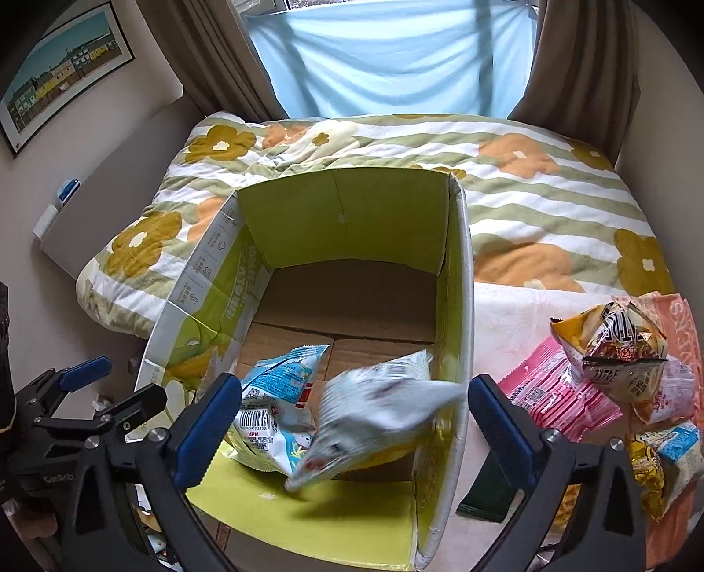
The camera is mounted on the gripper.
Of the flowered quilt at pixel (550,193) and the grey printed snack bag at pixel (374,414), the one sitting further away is the flowered quilt.
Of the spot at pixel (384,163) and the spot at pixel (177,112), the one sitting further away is the spot at pixel (177,112).
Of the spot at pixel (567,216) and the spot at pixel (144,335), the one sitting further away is the spot at pixel (144,335).
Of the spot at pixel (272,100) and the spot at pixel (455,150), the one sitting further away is the spot at pixel (272,100).
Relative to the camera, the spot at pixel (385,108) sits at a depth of 43.3 inches.
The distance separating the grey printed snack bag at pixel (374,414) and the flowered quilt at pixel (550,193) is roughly 30.9 inches.
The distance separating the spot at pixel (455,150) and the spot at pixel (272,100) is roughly 38.2 inches.
